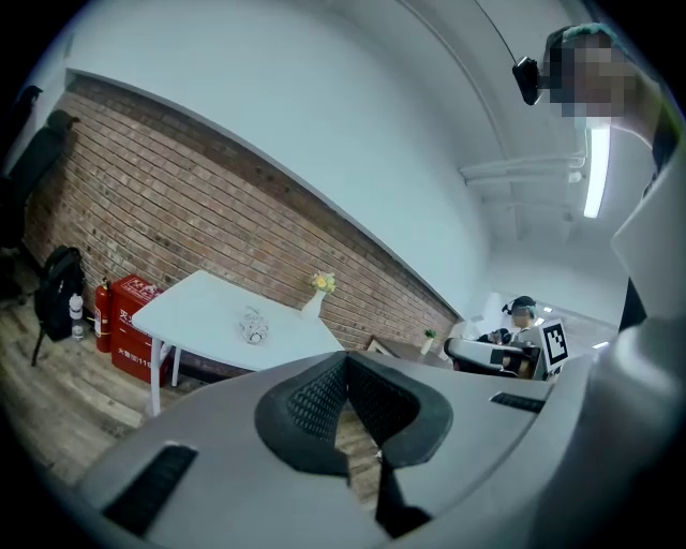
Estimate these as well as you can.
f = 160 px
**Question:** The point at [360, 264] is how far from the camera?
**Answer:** It's about 1.198 meters away.

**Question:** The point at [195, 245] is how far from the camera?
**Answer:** It's about 0.670 meters away.

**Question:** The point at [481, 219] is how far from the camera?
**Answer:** It's about 1.923 meters away.

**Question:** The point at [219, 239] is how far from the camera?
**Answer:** It's about 0.730 meters away.

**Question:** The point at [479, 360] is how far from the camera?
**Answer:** It's about 0.154 meters away.

